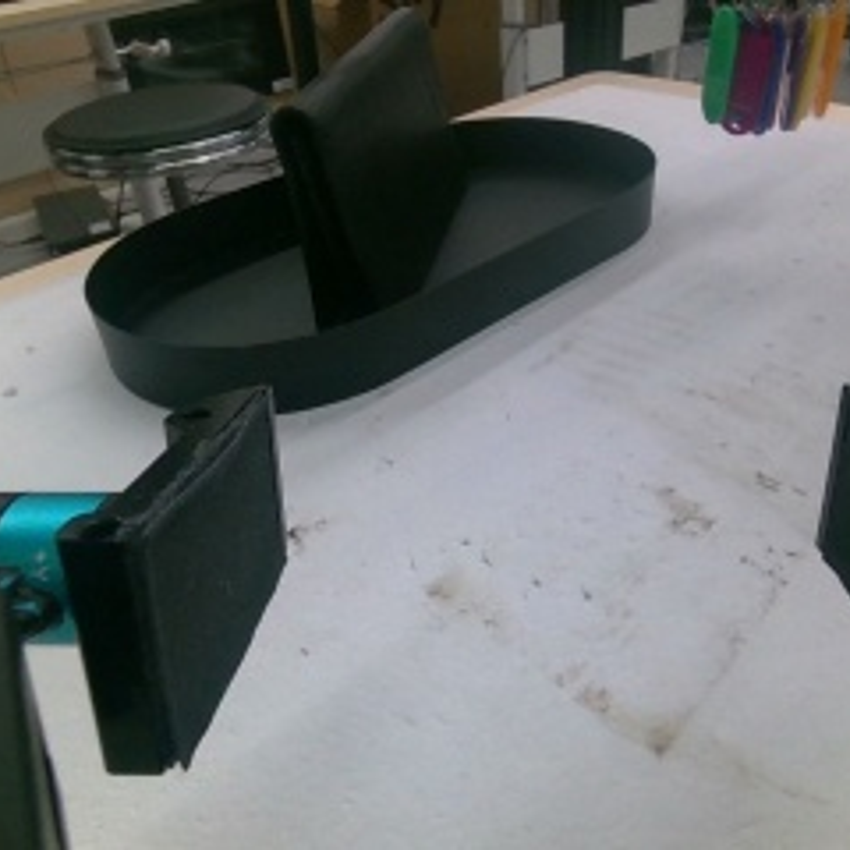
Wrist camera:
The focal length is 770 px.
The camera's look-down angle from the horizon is 36 deg.
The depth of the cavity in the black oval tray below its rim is 3 centimetres.
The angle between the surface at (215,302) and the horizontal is 2 deg.
